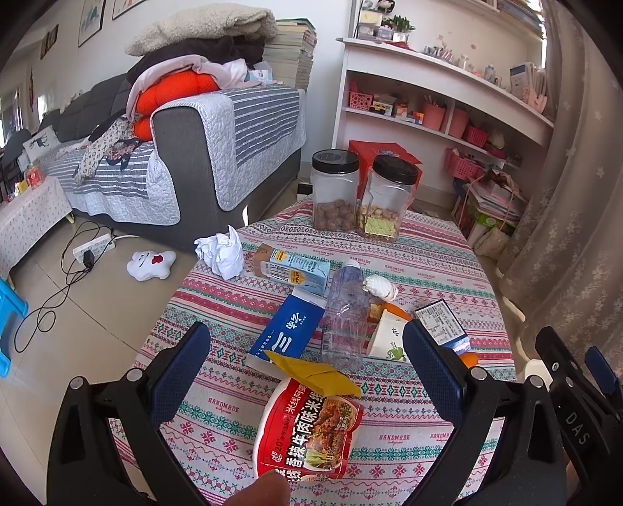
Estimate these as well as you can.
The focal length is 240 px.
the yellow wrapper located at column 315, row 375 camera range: 20 cm
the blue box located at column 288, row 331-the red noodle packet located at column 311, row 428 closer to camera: the red noodle packet
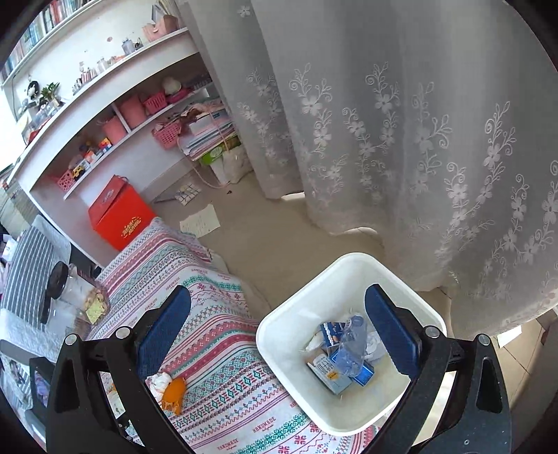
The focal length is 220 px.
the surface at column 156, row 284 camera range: 39 cm
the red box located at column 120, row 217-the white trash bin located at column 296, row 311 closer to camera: the white trash bin
